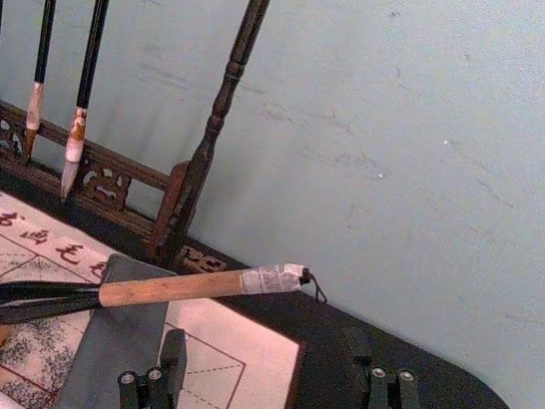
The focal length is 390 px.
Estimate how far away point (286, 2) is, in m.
0.354
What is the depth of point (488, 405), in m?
0.383
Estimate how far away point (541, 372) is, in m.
0.408
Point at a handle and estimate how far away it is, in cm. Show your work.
Position in the image: (278, 278)
Edges: (98, 293), (302, 276)
Apparent size = √((302 − 98)² + (293 − 276)²) = 205 px
True size ≈ 11.4 cm
Depth = focal length × true size ÷ apparent size = 390 × 11.4 ÷ 205 = 21.7 cm
